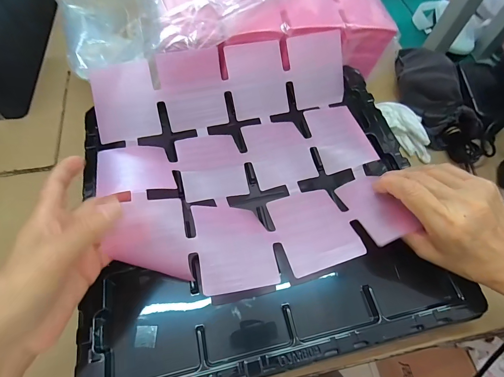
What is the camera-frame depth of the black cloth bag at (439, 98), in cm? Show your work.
Edge pixels: (400, 50), (446, 149)
Physical span parallel to the image plane ≈ 17.2 cm
Span in the image = √((446 − 400)² + (149 − 50)²) = 109 px
Focal length ≈ 290 px
Depth = focal length × physical span ÷ span in the image = 290 × 17.2 ÷ 109 = 45.8 cm
